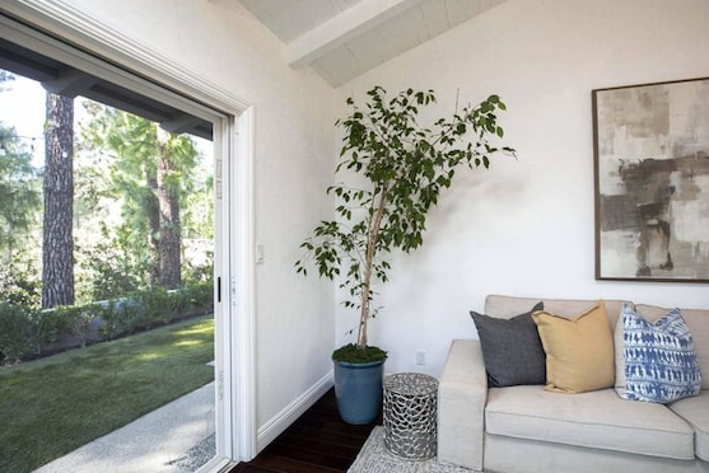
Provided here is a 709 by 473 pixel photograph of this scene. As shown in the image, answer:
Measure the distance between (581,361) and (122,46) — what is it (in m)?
2.53

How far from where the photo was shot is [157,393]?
1770mm

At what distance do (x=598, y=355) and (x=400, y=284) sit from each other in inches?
55.9

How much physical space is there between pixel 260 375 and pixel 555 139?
8.25ft

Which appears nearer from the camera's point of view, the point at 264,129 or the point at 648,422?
the point at 648,422

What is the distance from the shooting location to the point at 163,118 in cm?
183

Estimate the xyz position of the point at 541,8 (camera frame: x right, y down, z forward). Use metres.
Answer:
(1.35, -1.64, 2.68)

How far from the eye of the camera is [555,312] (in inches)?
93.0

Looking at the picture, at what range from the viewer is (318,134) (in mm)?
2925

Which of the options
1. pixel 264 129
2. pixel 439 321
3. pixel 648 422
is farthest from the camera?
pixel 439 321

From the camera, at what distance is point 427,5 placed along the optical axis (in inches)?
99.8

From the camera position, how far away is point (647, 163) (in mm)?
2383

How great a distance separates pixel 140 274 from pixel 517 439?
197 cm

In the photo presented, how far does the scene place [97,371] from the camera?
59.5 inches

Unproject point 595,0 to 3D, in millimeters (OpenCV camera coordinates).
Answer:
(1658, -1626, 2553)

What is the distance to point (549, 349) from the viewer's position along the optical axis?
80.2 inches

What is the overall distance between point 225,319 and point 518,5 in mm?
2956

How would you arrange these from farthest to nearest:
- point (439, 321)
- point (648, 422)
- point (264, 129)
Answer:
point (439, 321) > point (264, 129) > point (648, 422)

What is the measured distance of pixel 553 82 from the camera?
2.63 metres

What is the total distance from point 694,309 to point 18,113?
135 inches

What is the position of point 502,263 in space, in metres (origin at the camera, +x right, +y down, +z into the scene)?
(1.09, 0.20, 2.73)

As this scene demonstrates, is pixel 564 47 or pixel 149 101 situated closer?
pixel 149 101
